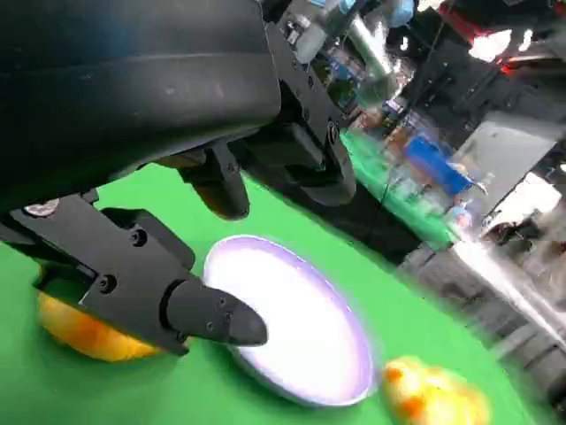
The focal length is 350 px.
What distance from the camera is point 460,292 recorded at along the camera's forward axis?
316.0 centimetres

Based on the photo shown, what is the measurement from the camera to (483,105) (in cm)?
215.2

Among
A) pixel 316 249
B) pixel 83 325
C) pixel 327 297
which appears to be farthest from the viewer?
pixel 316 249

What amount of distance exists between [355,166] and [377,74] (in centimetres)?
70.1

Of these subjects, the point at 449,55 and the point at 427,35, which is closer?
the point at 449,55

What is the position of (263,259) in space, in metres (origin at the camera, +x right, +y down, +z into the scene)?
(-0.028, 0.053, 0.398)

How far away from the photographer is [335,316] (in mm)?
395

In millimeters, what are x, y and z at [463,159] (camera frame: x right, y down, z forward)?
(815, -251, 1606)

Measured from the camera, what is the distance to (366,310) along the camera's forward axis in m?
0.487

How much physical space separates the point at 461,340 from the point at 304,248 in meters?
0.364

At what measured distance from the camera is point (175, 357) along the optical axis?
0.236 m

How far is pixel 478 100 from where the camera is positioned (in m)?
2.171

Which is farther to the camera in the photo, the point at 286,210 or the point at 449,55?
the point at 449,55

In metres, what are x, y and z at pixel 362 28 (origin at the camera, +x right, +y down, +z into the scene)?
(0.291, -0.729, 1.358)

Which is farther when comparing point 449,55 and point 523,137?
point 449,55

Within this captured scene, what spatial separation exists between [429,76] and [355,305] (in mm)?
2317

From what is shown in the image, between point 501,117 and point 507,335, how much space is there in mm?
1389

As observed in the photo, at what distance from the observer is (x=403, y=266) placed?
106.3 cm

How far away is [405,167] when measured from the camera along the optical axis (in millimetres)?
1127

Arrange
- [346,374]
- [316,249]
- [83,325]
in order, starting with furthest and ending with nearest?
1. [316,249]
2. [346,374]
3. [83,325]

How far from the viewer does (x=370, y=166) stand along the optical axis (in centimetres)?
113.8

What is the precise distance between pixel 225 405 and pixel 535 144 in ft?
4.932

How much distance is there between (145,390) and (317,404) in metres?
0.124
